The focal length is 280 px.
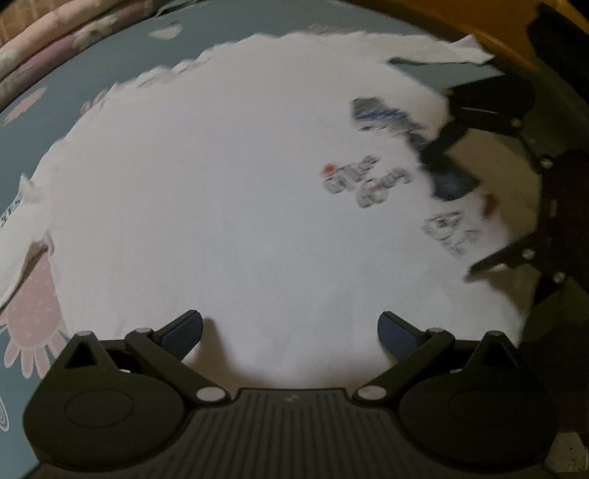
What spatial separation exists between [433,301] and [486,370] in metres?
0.13

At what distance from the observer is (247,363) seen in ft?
0.54

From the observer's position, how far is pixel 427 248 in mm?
203

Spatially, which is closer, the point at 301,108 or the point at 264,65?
the point at 301,108

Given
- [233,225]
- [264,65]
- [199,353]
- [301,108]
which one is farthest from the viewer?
[264,65]

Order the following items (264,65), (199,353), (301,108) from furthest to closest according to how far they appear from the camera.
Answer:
(264,65), (301,108), (199,353)

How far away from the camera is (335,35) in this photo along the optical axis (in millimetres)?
429

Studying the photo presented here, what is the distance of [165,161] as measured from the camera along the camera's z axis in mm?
252

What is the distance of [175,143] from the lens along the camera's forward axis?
0.868ft

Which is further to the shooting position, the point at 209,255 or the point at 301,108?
the point at 301,108

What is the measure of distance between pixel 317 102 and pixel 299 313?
0.25 m

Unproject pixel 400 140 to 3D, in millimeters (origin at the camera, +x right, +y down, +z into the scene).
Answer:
(121, -120, 262)

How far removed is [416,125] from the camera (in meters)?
0.28

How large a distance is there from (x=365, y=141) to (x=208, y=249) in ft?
0.61

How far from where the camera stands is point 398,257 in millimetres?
200

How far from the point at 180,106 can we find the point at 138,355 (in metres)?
0.32

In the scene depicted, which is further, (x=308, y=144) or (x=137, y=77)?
(x=137, y=77)

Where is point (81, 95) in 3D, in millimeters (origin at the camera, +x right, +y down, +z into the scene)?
(-408, -311, 367)

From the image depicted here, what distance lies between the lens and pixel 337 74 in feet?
1.08

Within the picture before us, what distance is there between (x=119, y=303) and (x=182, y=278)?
5.7cm

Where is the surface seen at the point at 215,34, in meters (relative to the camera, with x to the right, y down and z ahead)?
(-0.155, -0.473, 0.449)

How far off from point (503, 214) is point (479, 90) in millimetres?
131

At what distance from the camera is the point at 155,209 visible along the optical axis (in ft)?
0.73
